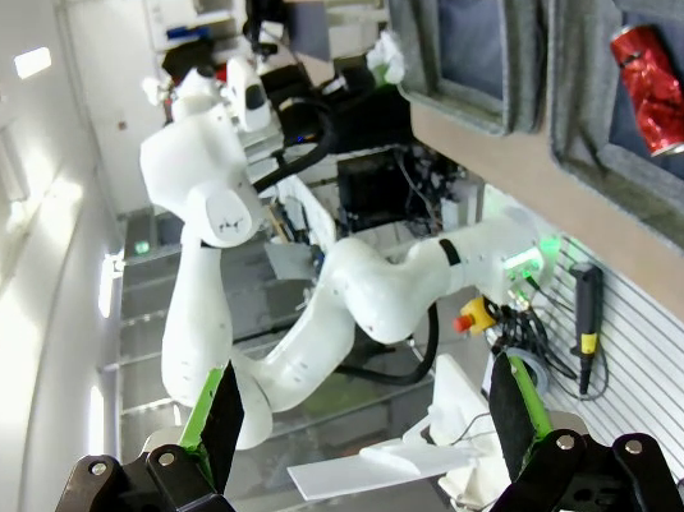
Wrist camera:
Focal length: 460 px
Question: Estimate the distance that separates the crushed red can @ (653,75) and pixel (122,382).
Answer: 4.01 meters

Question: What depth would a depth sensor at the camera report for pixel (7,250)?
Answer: 2.34 meters

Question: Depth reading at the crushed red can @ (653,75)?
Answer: 0.35 meters

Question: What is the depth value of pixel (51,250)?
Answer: 3.12 meters

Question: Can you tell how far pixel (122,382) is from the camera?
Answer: 3.52 meters

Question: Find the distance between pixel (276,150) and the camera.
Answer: 0.56 meters

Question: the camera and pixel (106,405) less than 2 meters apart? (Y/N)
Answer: N

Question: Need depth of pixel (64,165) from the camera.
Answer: 3.90 meters

